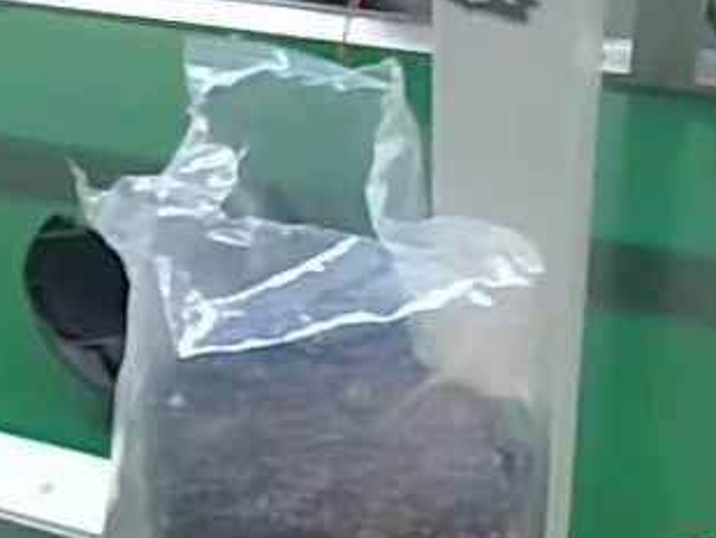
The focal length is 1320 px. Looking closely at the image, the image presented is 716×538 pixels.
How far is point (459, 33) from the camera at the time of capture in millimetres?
354

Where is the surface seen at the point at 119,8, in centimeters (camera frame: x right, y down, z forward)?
(-18.1, -19.7, 98.1)

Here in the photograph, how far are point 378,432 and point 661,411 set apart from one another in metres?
0.557

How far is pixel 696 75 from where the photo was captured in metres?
0.823

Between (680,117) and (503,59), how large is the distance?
515mm

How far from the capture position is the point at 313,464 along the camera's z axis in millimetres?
375

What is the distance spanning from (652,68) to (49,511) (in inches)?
18.53

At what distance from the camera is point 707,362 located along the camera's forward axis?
0.884m

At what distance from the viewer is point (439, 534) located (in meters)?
0.367

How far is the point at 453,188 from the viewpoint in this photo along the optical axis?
0.371m

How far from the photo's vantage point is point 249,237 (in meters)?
0.334

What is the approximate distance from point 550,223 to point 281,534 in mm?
113

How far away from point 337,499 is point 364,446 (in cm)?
2.5

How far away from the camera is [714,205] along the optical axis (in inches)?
34.88

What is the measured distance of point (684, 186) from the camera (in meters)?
0.867

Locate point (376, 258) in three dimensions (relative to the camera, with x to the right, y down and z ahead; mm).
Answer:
(5, -3, 348)

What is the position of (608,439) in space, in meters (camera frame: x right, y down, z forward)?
(0.171, 0.115, 0.931)
